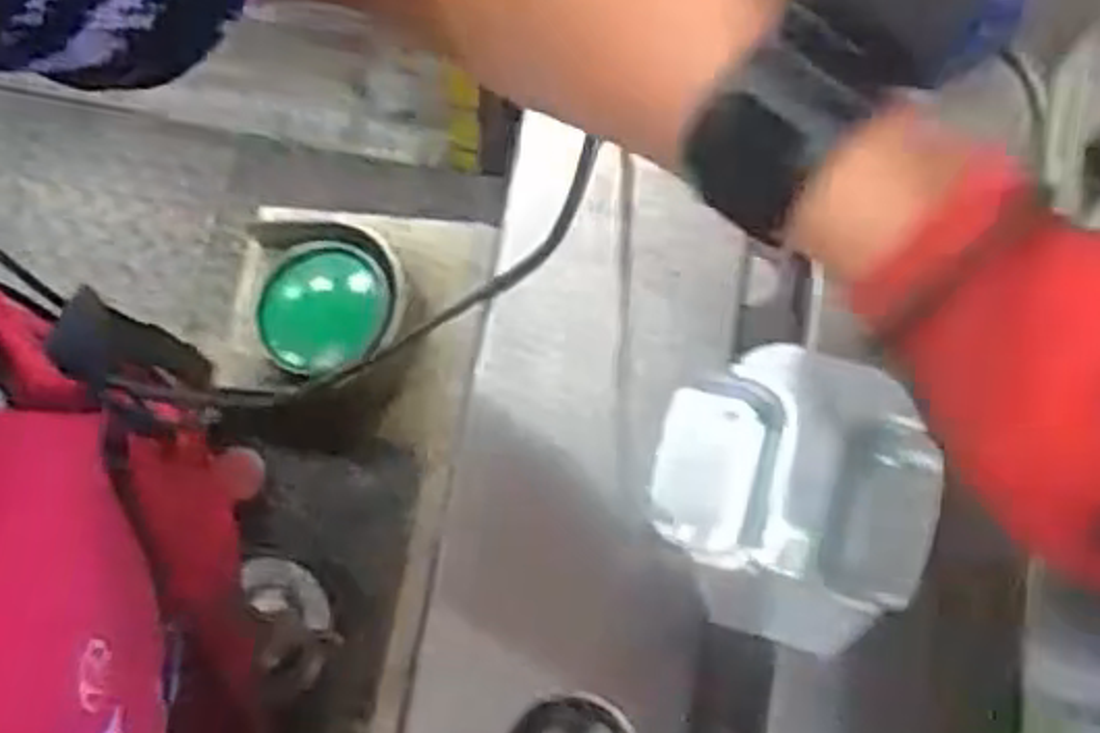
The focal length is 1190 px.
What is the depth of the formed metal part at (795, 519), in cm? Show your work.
Edge pixels: (797, 344), (797, 652)
Real size ≈ 12.6 cm
Size in pixels = 652 - 344 = 308 px
Distance from the camera = focal length · real size / size in pixels = 1190 · 12.6 / 308 = 48.7 cm
